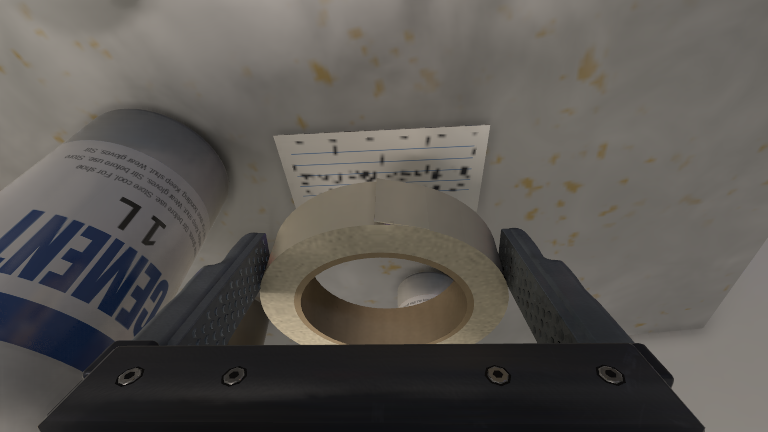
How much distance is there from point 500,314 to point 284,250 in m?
0.10

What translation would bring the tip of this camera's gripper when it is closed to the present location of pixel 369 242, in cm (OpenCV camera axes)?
(-0.5, -0.6, -3.2)

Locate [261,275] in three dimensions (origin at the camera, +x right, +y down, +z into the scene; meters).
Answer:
(-0.054, 0.026, 0.154)

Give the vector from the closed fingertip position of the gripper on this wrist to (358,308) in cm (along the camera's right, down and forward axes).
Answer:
(-1.4, 3.8, 4.0)

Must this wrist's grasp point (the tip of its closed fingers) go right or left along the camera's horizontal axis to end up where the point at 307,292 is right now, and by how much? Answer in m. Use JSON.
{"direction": "left", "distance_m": 0.037}

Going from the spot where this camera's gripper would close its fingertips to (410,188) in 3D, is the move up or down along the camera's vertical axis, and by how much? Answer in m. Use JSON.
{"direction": "up", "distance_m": 0.027}

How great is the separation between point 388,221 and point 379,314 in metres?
0.10

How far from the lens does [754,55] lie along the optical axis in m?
0.18

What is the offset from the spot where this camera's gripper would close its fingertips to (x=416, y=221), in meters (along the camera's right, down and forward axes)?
(0.012, -0.014, -0.036)

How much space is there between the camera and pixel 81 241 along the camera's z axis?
0.442 feet

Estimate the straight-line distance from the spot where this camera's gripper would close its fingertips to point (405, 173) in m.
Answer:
0.08

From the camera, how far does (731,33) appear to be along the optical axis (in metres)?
0.17

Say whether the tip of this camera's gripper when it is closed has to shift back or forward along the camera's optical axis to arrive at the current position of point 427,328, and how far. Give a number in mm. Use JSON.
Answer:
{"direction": "forward", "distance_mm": 26}

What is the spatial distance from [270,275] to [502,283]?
0.317ft

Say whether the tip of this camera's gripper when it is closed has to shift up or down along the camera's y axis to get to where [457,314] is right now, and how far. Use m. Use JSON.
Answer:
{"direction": "down", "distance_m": 0.033}

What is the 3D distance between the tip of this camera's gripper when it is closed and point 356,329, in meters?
0.06

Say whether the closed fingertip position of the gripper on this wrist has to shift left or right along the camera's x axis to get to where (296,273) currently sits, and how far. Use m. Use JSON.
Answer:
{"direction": "left", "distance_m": 0.035}

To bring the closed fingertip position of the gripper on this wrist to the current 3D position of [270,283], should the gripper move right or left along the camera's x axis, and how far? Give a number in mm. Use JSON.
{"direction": "left", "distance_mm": 48}

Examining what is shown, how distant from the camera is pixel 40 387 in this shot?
10.9 centimetres

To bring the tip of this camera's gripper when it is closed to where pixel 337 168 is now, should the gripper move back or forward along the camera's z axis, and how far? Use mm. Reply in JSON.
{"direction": "forward", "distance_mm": 61}
